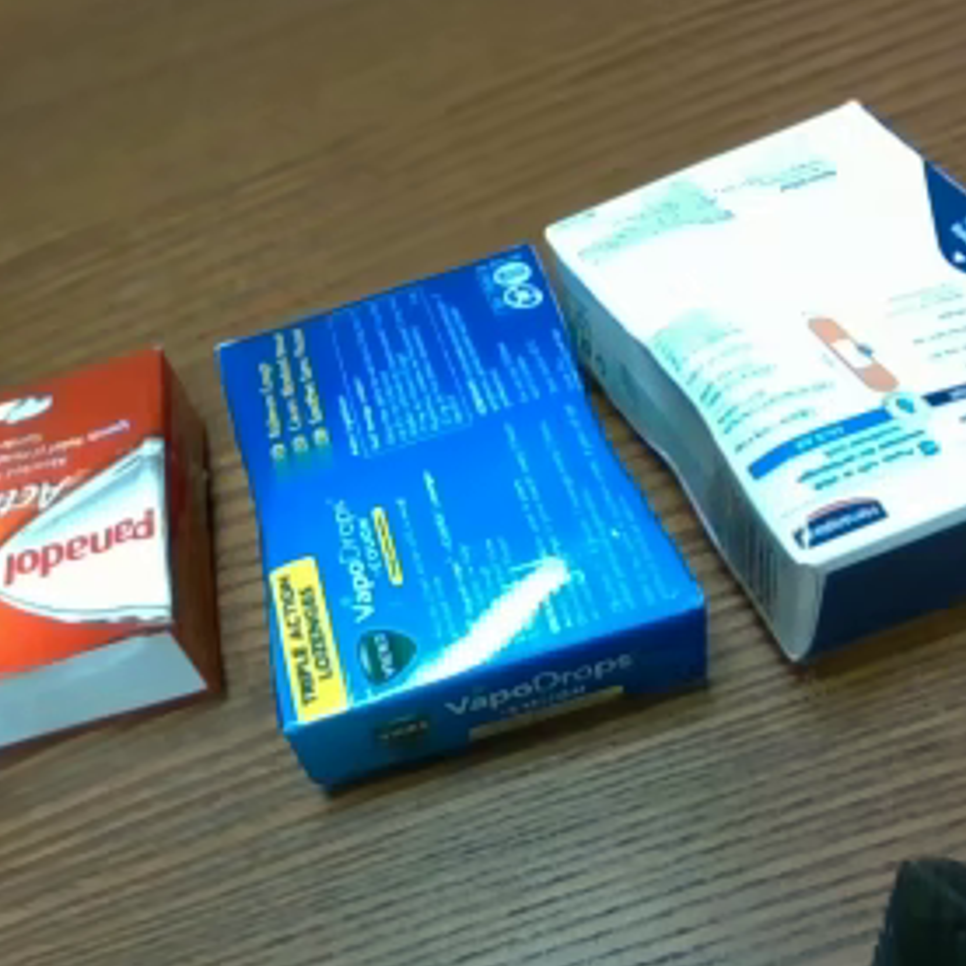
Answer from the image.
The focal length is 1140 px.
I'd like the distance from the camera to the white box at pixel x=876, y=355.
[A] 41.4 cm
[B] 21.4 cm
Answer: B
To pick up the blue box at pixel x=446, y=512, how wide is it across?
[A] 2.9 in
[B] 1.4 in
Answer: A
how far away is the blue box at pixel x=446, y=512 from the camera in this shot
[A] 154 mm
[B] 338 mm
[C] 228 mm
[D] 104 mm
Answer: C
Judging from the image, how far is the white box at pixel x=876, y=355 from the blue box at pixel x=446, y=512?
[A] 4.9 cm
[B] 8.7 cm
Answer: B
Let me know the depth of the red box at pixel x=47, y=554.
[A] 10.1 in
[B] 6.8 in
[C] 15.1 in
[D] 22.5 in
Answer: A
